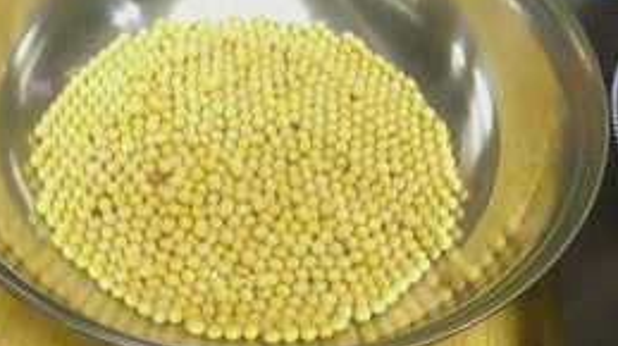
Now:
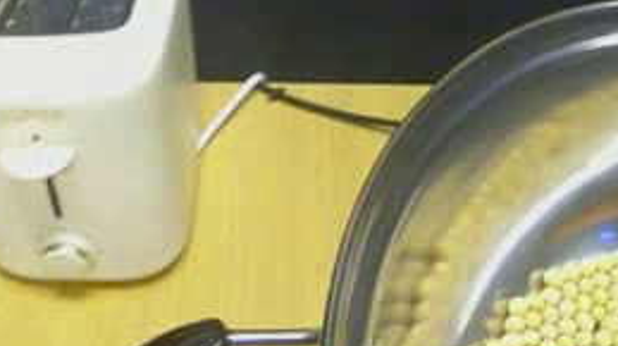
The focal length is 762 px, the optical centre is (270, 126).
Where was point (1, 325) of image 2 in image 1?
out of view
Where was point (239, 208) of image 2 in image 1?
out of view
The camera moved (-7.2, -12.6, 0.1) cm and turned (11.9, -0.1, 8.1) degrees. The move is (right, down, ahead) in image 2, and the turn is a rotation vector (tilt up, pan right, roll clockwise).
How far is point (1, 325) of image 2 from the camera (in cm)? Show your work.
Match in image 1: out of view, so can't triangulate
Depth by eye ≈ 38.9 cm
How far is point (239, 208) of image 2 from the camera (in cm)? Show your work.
Match in image 1: out of view, so can't triangulate
Depth by eye ≈ 47.9 cm
